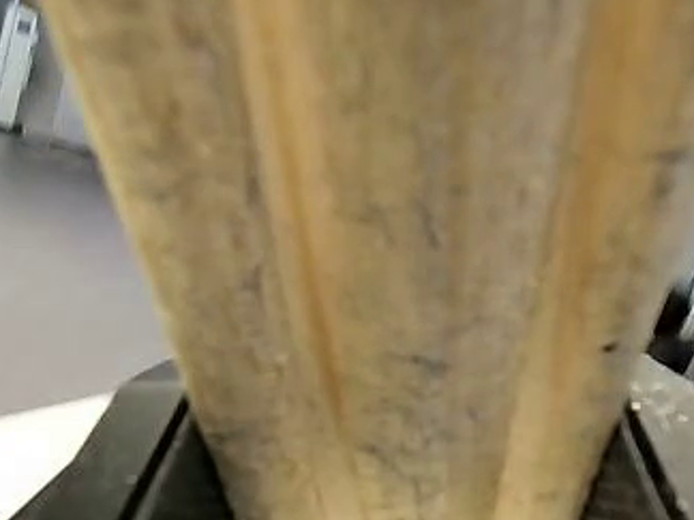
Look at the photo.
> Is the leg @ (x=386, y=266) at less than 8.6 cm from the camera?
yes
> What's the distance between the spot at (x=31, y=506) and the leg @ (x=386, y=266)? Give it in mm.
That's roughly 39 mm.
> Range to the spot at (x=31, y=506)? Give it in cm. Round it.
6 cm.
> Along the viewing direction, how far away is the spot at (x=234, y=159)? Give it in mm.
The spot at (x=234, y=159) sits about 53 mm away.
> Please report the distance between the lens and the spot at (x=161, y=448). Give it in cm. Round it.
7 cm or so.
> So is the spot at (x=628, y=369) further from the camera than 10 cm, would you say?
no
